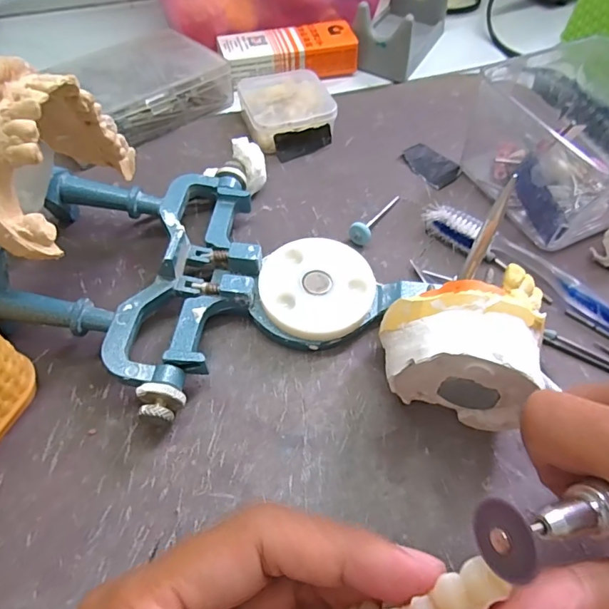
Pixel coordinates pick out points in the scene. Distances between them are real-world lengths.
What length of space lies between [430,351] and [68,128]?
0.526 feet

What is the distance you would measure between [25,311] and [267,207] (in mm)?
135

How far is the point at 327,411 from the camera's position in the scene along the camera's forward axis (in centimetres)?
19.9

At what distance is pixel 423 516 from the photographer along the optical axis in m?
0.178

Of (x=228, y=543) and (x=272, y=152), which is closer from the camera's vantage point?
(x=228, y=543)

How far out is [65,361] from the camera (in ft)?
0.679

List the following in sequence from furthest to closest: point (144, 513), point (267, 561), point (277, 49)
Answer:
point (277, 49) > point (144, 513) > point (267, 561)

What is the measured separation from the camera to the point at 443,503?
181 mm

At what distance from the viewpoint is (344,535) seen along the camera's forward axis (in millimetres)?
111

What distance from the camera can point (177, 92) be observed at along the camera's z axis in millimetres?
290

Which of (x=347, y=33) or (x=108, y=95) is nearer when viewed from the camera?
(x=108, y=95)

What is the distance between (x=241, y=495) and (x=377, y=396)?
0.071 m

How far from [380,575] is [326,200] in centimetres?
20.8

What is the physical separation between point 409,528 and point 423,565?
0.239 ft

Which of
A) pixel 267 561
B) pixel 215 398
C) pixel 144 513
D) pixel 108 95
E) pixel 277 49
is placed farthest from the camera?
pixel 277 49

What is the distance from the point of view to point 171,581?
0.360 ft

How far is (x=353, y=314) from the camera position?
213 mm

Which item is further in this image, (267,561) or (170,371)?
(170,371)

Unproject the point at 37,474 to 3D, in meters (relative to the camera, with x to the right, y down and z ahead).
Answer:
(-0.105, 0.067, 0.180)

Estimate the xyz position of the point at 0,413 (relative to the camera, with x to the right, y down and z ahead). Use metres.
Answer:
(-0.119, 0.043, 0.179)

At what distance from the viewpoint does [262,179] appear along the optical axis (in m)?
0.264

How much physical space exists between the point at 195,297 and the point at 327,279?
0.063 metres

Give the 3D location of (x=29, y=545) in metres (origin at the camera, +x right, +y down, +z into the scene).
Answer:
(-0.100, 0.088, 0.166)
